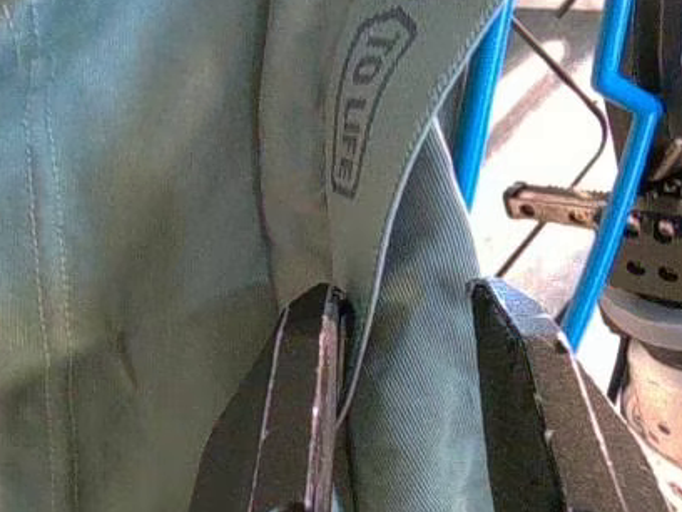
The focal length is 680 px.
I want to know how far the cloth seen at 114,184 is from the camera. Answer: Maybe 11.2 centimetres.
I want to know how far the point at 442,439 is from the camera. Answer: Maybe 11.4 centimetres.
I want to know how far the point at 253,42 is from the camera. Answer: Maybe 11.3 centimetres.
